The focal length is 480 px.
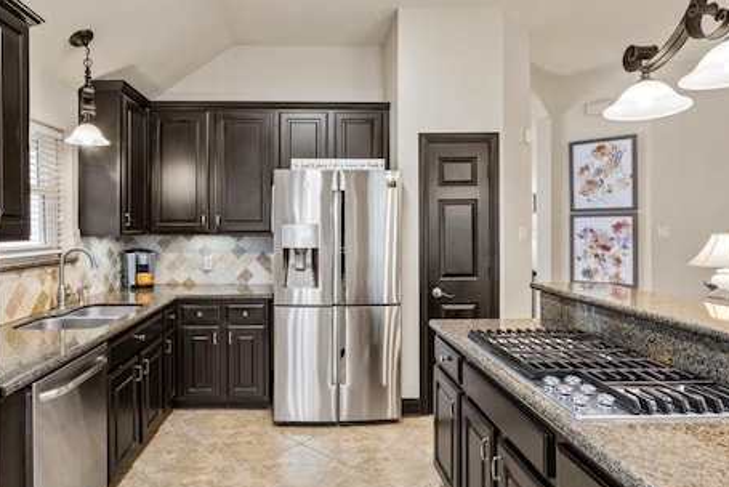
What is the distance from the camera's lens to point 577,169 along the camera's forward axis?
5.50 metres

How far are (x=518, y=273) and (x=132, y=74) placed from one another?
132 inches

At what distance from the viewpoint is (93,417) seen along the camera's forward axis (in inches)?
83.2

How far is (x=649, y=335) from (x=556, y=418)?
82cm

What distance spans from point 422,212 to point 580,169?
2627 mm

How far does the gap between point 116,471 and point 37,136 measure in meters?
2.19

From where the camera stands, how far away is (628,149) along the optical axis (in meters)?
5.27

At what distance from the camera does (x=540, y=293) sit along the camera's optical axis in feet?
9.03

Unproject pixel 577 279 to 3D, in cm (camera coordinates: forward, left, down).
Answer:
(552, -230, 39)

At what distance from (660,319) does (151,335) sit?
2.71m

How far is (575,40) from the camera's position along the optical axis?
448 cm

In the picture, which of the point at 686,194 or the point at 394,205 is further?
the point at 686,194

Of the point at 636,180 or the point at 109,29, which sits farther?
the point at 636,180

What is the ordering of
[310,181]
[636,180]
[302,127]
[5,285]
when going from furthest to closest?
[636,180] → [302,127] → [310,181] → [5,285]

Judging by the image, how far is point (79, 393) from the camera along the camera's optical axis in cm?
196

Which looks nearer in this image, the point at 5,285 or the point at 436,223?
the point at 5,285

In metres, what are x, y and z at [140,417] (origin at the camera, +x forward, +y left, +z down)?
(2.77, 1.37, 1.06)

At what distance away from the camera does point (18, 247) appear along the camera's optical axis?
2.72 metres

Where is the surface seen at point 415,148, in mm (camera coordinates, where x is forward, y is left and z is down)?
(3741, -379, -740)

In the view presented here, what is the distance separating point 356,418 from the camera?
350 cm

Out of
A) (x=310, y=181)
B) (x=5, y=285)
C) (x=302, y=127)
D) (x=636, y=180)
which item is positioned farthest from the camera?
(x=636, y=180)

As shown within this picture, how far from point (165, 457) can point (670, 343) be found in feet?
8.99

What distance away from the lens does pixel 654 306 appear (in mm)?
1983
